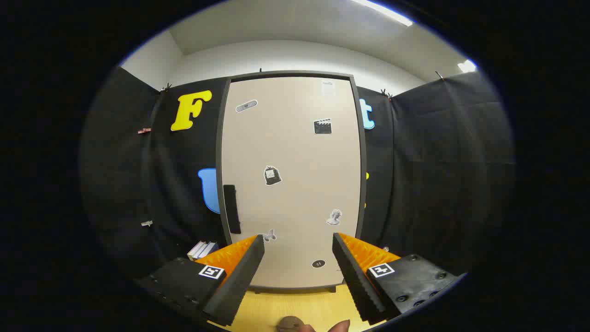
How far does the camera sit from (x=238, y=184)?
343mm

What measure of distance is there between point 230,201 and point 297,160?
20.1cm

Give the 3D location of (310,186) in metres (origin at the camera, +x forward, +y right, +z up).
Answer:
(0.353, 0.029, -0.039)

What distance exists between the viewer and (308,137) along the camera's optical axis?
1.152 feet

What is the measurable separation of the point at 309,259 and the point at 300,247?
2.24 inches

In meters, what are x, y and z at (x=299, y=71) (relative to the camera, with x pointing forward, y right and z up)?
(0.338, 0.005, 0.326)

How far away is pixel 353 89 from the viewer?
35.5 cm

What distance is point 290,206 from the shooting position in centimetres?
35.2

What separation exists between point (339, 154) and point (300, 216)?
0.198 metres

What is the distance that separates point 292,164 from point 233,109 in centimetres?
23.4

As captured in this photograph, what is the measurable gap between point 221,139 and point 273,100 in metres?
0.173

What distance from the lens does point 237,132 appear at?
34.2 centimetres

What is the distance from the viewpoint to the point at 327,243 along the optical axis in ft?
1.179

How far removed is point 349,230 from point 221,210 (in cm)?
33.7

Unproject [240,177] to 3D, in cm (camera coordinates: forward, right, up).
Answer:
(34.3, -13.7, -1.6)

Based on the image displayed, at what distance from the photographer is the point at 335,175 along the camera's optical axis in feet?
1.169

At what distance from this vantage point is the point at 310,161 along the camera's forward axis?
0.352 metres

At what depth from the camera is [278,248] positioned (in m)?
0.352
